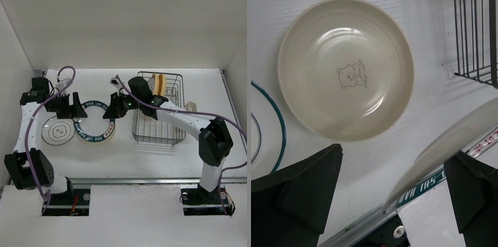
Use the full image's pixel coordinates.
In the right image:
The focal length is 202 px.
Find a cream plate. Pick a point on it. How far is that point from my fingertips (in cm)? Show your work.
Where the fingertips would meet: at (390, 148), depth ≈ 14.9 cm
Cream plate: at (345, 69), depth ≈ 29.4 cm
Ahead = object depth - fingertip depth = 29.4 - 14.9 = 14.5 cm
Right of the fingertips ≈ -7.1 cm
Down from the fingertips ≈ -9.9 cm
Total distance = √(ahead² + right² + down²) = √(14.5² + (-7.1)² + (-9.9)²) = 18.9 cm
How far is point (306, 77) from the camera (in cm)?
26.9
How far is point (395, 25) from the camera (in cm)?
29.8
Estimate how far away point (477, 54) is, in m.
0.407
